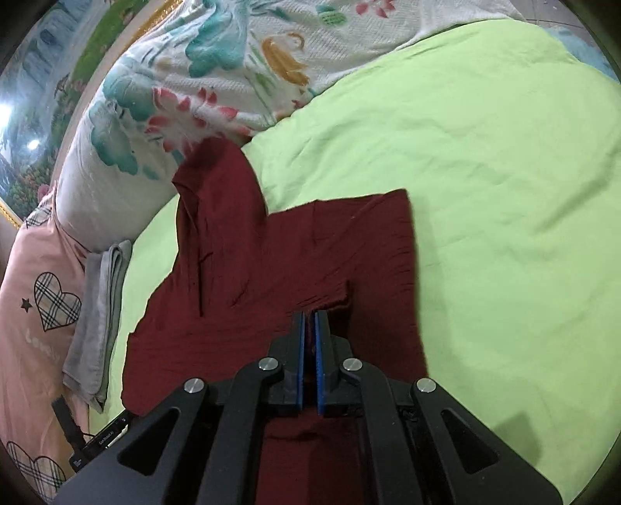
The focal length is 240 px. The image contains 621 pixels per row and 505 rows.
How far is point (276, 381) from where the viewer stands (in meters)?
0.072

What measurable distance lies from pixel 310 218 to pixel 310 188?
2.37 inches

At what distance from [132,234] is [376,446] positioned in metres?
0.747

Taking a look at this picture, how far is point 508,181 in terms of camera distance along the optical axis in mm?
132

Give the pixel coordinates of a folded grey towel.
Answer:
[101,303]

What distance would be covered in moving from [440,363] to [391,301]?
5.0cm

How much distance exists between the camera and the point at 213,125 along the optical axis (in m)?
0.397

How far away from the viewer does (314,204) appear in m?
0.236

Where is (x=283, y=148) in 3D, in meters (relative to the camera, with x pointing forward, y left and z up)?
(0.338, 0.039, 0.171)

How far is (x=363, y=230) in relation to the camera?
179 millimetres

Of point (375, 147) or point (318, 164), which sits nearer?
point (375, 147)

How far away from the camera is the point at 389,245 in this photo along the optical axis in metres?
0.159

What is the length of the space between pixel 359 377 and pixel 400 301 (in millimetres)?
81

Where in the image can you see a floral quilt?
(194, 97)

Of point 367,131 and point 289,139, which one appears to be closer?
point 367,131

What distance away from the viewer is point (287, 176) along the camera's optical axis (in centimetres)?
30.5

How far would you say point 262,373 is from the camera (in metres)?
0.071

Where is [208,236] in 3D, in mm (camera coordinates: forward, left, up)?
(330, 147, 36)

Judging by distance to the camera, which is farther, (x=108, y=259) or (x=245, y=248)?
(x=108, y=259)
